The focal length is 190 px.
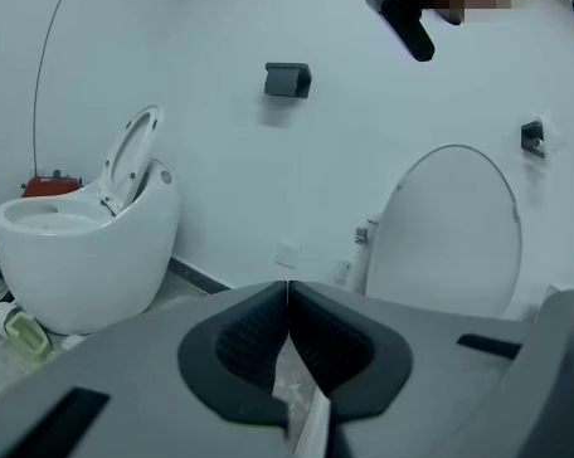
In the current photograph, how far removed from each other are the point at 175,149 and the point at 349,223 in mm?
1004

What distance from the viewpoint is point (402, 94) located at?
1.858 feet

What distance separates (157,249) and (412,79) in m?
1.213

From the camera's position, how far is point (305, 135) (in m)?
0.715

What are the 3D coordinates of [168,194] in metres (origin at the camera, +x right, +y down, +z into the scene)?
(-0.433, -0.112, 0.619)

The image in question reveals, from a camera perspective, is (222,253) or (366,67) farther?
(222,253)

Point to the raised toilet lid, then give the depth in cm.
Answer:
(444, 235), 35.6 cm

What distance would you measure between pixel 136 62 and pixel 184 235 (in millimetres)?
1342

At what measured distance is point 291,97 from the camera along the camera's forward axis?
2.292ft

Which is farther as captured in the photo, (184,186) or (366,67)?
(184,186)

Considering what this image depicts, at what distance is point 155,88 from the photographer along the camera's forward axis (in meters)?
0.921

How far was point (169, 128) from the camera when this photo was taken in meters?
0.927

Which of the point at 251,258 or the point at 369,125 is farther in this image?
the point at 251,258

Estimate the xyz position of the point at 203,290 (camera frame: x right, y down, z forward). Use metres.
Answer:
(-0.457, 0.349, 1.013)

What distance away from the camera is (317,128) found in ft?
2.280

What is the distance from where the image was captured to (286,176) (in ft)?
2.529

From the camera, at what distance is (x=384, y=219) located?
0.384 metres

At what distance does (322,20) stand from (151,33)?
133.3cm
